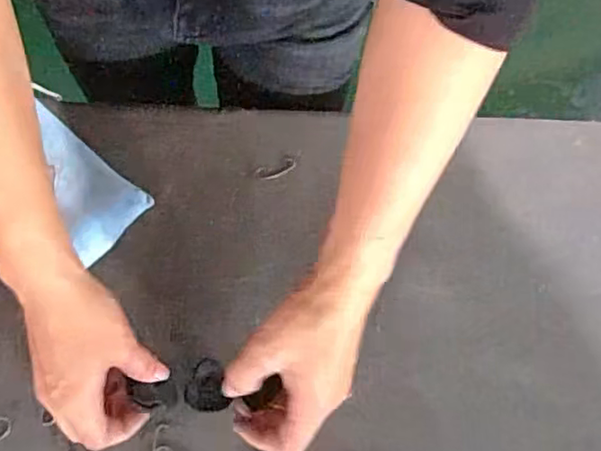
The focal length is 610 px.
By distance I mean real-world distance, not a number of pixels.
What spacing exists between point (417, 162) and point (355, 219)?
4.5 centimetres

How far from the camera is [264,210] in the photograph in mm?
511

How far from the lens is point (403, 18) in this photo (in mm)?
316

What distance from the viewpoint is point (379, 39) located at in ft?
1.097

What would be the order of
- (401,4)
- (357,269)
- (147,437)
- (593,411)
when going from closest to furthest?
(401,4) → (357,269) → (147,437) → (593,411)

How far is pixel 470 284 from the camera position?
0.519m

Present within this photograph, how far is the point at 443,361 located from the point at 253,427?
16.0 centimetres

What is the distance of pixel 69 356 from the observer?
1.156ft

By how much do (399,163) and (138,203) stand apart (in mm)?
228

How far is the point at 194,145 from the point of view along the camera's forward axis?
1.712ft

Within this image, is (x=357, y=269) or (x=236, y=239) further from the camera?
(x=236, y=239)

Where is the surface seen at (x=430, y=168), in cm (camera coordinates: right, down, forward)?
(6.9, -3.1, 33.8)

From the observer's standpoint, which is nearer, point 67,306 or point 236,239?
point 67,306

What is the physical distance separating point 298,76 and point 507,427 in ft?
1.062

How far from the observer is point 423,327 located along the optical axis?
1.607 ft

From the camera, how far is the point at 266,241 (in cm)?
50.1

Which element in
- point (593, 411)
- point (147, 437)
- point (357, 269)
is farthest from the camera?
point (593, 411)

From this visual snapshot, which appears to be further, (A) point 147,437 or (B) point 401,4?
(A) point 147,437

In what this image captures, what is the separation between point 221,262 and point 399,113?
0.221 metres

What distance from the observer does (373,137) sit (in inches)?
13.36

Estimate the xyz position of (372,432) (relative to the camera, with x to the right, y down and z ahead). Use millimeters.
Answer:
(49, 145, 452)

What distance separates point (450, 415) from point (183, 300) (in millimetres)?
212

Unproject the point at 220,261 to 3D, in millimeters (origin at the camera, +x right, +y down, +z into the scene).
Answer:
(-65, 28, 493)
